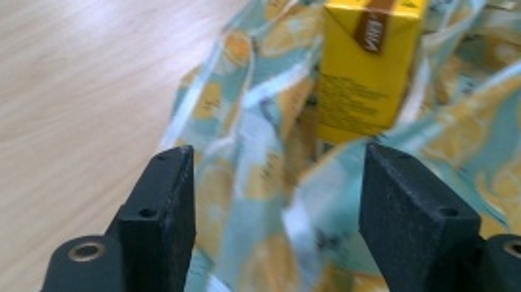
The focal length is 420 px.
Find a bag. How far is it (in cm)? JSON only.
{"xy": [512, 116], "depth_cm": 18.7}
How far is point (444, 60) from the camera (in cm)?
23.2
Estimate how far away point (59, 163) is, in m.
0.283
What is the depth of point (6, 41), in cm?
39.3
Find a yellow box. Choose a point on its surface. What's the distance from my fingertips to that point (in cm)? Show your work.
Where the fingertips would meet: at (272, 182), depth ≈ 11.4 cm
Yellow box: at (376, 4), depth ≈ 17.6 cm
Forward = object depth - fingertip depth = 17.6 - 11.4 = 6.2 cm
Right of the fingertips ≈ 4.9 cm
Down from the fingertips ≈ -7.1 cm
Distance = √(forward² + right² + down²) = √(6.2² + 4.9² + (-7.1)²) = 10.6 cm
